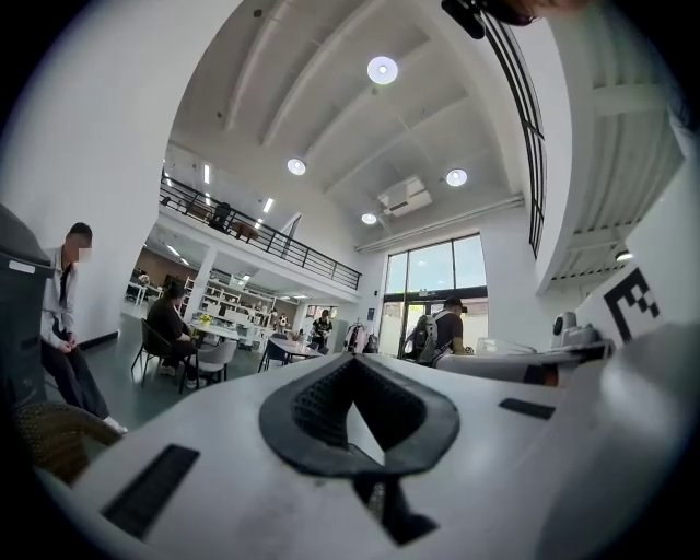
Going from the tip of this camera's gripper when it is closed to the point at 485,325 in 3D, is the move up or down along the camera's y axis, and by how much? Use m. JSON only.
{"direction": "down", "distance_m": 1.173}

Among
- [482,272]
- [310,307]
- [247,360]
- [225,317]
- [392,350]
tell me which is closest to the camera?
[247,360]

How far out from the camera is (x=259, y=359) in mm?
3222

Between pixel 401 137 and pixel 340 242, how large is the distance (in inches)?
162.27

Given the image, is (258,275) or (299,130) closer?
(299,130)

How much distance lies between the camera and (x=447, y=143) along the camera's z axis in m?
3.116

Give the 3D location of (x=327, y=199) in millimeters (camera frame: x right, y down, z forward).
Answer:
(-925, -2902, 5837)

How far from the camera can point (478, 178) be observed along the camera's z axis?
368.7cm

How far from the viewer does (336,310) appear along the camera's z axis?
7.065 m

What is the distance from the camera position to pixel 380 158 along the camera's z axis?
405.3 centimetres

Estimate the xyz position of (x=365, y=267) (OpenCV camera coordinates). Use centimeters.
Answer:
(56.3, -38.7, 678.1)

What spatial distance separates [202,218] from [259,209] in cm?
280.3

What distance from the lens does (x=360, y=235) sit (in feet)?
22.867

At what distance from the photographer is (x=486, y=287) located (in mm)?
3633

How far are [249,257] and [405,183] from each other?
4497 millimetres

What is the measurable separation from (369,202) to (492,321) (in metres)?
5.270

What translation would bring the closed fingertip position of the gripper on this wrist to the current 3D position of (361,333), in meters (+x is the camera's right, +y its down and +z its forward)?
(0.295, 1.796, 5.135)

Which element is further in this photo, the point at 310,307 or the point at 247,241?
the point at 310,307

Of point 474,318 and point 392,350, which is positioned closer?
point 474,318

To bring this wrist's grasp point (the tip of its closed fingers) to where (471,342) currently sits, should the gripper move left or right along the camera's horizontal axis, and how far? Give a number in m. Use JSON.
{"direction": "right", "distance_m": 3.021}

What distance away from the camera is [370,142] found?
3.675 meters

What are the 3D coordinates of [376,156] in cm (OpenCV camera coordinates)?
(69.1, -338.3, 403.8)

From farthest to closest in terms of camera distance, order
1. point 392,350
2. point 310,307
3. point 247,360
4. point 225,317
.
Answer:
point 310,307 → point 392,350 → point 225,317 → point 247,360

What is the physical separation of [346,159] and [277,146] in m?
2.181

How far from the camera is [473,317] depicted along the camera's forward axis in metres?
3.697

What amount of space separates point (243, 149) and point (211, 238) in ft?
9.875

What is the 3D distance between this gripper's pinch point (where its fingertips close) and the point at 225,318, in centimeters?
454.2
